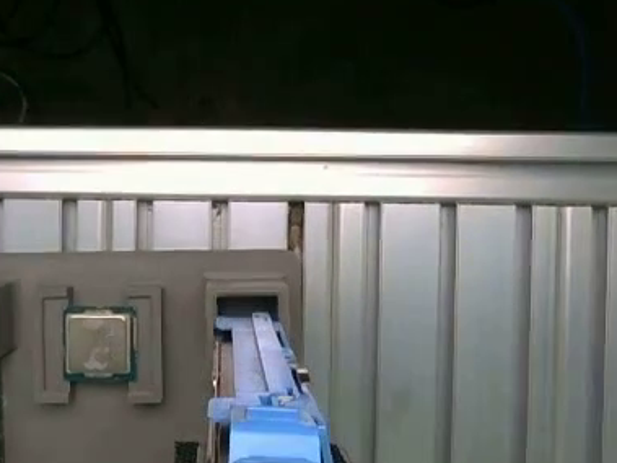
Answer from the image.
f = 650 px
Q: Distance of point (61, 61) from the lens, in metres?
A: Point (61, 61) sits about 1.110 m away.
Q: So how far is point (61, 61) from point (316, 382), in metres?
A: ~0.974 m
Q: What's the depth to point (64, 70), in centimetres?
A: I'd say 111.1 cm.
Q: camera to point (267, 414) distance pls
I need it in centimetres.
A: 13.4 cm or so.
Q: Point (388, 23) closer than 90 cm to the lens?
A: no
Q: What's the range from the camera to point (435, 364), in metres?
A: The depth is 0.351 m.
